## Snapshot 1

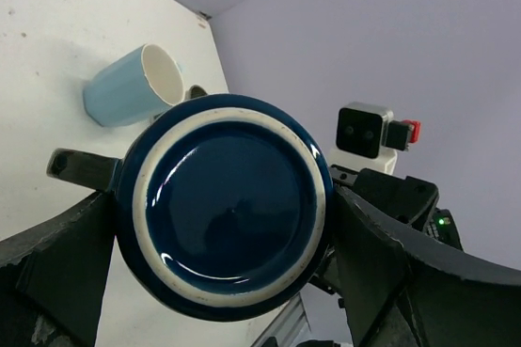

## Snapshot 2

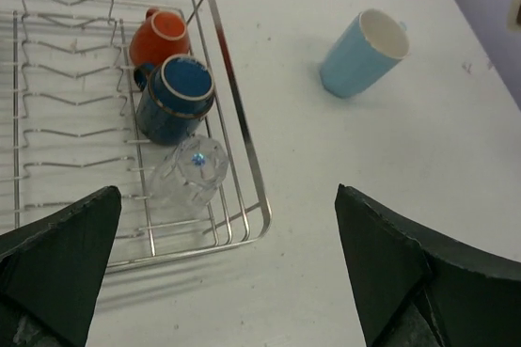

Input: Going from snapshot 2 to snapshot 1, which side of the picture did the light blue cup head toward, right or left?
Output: Left.
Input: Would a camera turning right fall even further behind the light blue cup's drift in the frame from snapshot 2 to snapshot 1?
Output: Yes.
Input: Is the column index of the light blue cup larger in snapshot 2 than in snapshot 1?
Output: Yes.
